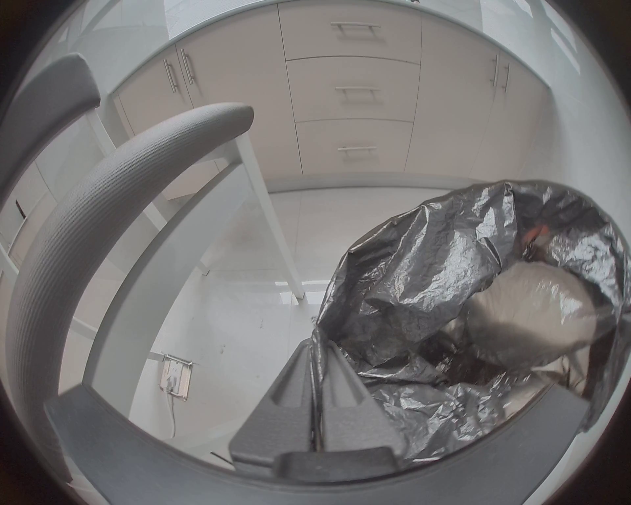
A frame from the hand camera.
Q: How much distance lies between point (x=317, y=178) and point (x=417, y=150), point to point? In m, please. Reply in plain English.
A: distance from point (x=317, y=178) to point (x=417, y=150) is roughly 0.464 m
Q: Camera distance of point (x=317, y=178)? In m, please. Reply in plain English.
A: From the viewpoint of this photo, point (x=317, y=178) is 0.767 m away.
Q: Which sits closer to the camera, point (x=329, y=131) or point (x=286, y=336), in this frame? Reply in plain English.
A: In this photo, of point (x=329, y=131) and point (x=286, y=336), the one closer to the camera is point (x=286, y=336).
Q: Tell me how far into the scene point (x=195, y=262) sits, measured from the camera. In m, please. Reply in plain English.
A: Relative to the camera, point (x=195, y=262) sits at a depth of 0.130 m.
Q: In terms of distance from the camera, does point (x=290, y=258) exceed point (x=417, y=150)? Write 1 for yes and 0 for no.
A: 0
Q: Let me know whether point (x=316, y=180) is farther from the camera than 1 m. Write 1 for yes and 0 for no.
A: 0
